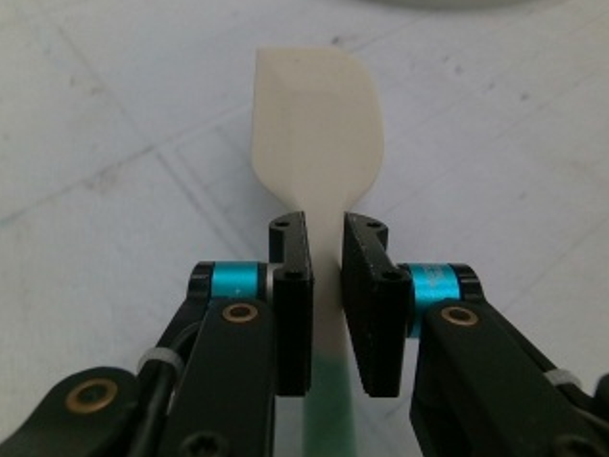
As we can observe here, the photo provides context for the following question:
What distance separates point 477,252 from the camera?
14.3 centimetres

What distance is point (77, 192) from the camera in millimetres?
152

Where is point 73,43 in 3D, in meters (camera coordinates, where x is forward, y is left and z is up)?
(0.206, 0.118, 0.094)

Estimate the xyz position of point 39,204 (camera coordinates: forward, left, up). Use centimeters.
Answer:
(14.9, 9.8, 0.9)

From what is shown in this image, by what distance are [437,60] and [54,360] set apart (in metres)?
0.200

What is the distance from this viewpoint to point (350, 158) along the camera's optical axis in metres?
0.126

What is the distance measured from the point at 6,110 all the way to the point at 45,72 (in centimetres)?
2.9

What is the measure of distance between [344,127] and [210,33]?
12.0 cm

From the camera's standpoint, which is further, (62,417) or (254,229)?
(254,229)

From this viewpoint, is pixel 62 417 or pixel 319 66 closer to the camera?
pixel 62 417

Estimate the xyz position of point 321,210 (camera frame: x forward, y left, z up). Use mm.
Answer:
(115, -5, 5)

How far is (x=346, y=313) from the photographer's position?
93 millimetres

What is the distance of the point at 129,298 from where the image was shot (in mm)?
129

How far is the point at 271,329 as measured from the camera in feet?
0.208

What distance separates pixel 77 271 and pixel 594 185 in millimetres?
189

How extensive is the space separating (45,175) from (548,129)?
0.670 ft

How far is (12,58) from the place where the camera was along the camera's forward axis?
197mm

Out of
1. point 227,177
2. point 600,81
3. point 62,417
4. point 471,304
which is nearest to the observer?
point 62,417

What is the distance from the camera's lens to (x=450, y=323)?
0.222 feet

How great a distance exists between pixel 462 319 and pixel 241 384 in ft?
0.128

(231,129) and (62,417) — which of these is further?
(231,129)

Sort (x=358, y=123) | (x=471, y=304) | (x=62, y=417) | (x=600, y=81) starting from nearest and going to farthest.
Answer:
(x=62, y=417) → (x=471, y=304) → (x=358, y=123) → (x=600, y=81)

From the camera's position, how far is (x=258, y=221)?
0.483ft
